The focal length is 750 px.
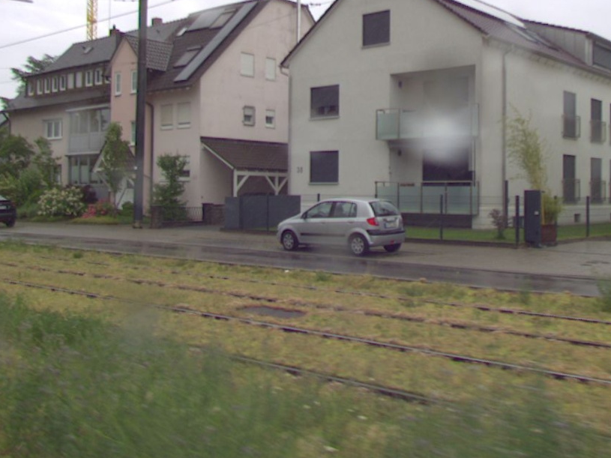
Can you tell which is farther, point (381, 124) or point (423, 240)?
point (381, 124)

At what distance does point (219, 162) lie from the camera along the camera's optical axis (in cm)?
3670

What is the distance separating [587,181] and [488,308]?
86.5 ft

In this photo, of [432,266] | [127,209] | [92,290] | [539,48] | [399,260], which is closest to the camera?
[92,290]

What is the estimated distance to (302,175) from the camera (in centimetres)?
3347

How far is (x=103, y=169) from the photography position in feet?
133

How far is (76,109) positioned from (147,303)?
119 ft

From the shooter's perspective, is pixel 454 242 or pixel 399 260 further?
pixel 454 242

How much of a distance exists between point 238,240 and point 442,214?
25.2 ft

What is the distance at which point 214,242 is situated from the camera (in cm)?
2608

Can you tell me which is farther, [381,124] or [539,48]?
[539,48]

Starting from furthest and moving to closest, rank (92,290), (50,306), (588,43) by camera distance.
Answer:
(588,43) → (92,290) → (50,306)

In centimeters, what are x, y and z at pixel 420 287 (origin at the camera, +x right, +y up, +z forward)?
(190, -92, 1234)

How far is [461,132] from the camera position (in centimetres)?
2726

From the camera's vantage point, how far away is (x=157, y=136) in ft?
131

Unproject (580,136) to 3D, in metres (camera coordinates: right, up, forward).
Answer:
(12.82, 4.16, 34.13)

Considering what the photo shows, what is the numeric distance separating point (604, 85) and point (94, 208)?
1096 inches

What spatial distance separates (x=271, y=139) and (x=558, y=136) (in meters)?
15.9

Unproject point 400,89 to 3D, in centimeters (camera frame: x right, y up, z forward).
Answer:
(397, 564, 3072)

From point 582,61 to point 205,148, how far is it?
62.0ft

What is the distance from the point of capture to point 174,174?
121 feet

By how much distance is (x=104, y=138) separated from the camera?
4197cm

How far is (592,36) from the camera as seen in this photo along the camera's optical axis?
115 ft
